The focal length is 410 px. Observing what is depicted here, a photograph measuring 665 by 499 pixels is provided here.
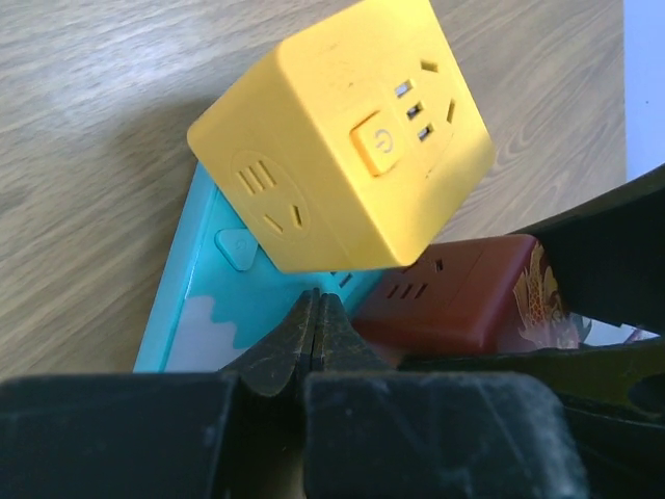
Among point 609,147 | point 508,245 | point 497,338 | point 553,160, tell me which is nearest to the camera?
point 497,338

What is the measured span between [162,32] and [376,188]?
0.374 ft

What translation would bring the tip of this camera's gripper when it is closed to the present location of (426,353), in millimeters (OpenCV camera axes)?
(34, 14, -24)

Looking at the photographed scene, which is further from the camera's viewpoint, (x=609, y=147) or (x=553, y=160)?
(x=609, y=147)

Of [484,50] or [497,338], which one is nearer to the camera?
[497,338]

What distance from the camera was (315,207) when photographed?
10.2 cm

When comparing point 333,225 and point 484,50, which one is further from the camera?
point 484,50

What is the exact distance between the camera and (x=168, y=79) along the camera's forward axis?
0.503 ft

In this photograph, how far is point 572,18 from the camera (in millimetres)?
359

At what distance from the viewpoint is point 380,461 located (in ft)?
0.099

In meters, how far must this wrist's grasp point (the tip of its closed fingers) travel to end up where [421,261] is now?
0.042

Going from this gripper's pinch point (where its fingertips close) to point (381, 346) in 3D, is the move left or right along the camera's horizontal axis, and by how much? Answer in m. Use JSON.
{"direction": "right", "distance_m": 0.022}

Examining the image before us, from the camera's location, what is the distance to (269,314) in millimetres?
132

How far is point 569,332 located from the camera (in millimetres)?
151

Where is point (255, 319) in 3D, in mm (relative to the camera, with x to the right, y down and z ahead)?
(-26, 21, 130)

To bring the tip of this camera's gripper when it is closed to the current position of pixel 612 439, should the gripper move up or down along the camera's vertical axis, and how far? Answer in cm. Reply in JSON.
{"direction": "down", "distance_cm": 2.2}

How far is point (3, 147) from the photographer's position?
0.411 feet

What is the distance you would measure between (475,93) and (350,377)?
0.963 ft

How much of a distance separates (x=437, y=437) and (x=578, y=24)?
0.459 metres

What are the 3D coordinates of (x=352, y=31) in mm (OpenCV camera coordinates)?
(4, -51, 92)

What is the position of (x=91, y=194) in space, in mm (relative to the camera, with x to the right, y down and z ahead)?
(-86, -21, 143)

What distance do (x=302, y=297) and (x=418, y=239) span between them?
1.88 inches

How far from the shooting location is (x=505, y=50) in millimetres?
298

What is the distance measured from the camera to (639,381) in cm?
7.3

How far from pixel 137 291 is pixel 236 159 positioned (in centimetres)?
8.2

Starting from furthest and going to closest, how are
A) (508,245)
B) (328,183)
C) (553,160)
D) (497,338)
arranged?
(553,160) > (508,245) > (497,338) > (328,183)
